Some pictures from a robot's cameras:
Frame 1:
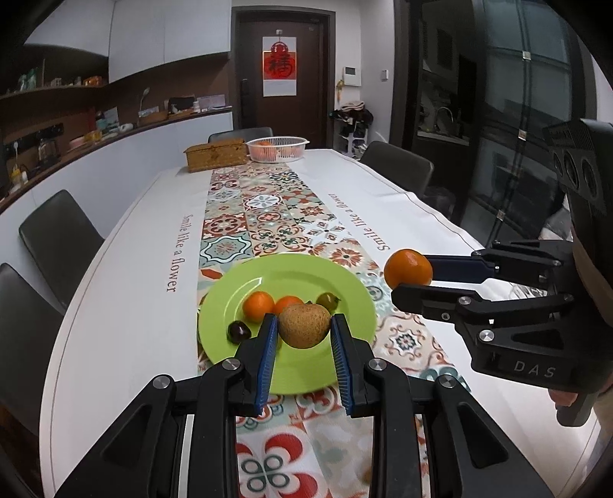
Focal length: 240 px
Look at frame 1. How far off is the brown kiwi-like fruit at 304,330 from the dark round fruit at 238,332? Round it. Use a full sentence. The straight-line distance between the dark round fruit at 238,332 and the brown kiwi-like fruit at 304,330 is 16 cm.
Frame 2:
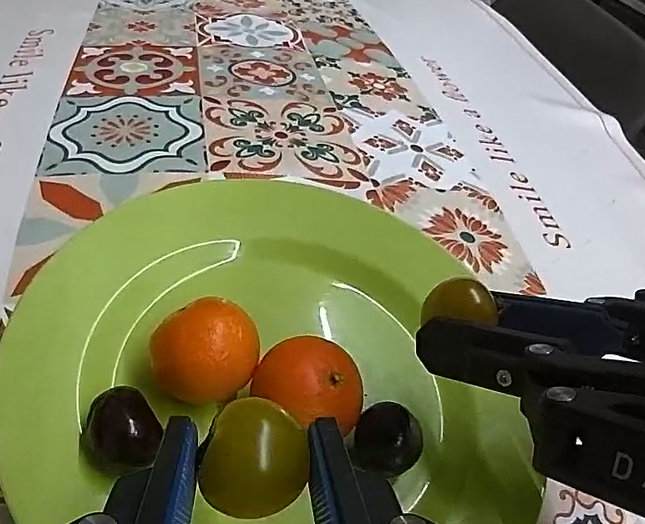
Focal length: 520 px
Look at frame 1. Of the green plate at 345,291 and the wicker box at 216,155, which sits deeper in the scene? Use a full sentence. Comparing the green plate at 345,291 with the wicker box at 216,155, the object at greater depth is the wicker box.
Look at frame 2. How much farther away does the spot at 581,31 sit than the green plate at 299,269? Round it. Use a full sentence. Compared with the green plate at 299,269, the spot at 581,31 is farther from the lens by 39 cm.
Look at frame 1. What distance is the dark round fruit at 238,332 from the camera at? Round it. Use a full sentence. Seen from the camera, the dark round fruit at 238,332 lies at a depth of 24 cm.
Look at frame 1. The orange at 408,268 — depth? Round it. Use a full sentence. The camera is separated from the orange at 408,268 by 13 cm.
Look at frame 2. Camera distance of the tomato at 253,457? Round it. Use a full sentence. In camera coordinates, the tomato at 253,457 has a depth of 10 cm.
